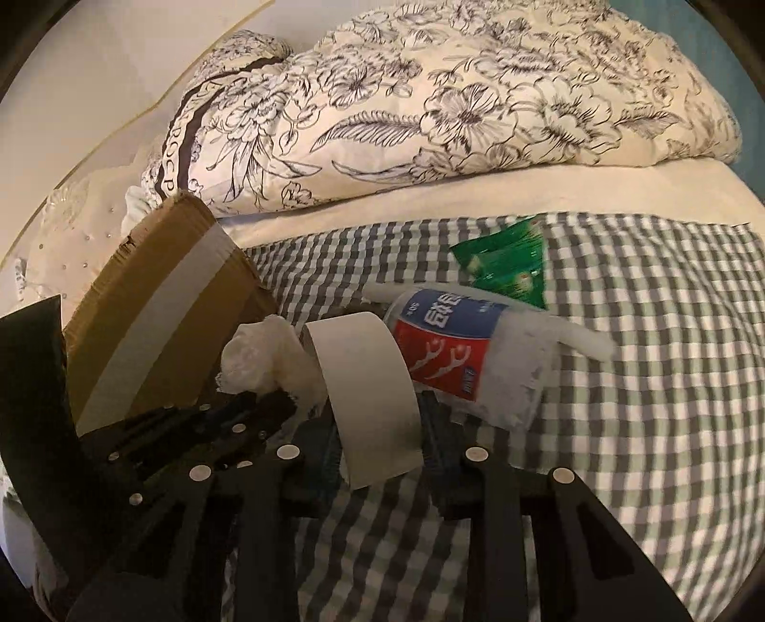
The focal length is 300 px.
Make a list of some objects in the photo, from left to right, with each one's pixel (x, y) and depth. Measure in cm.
cardboard box: [152, 330]; 15.9 cm
green snack packet: [509, 262]; 17.7 cm

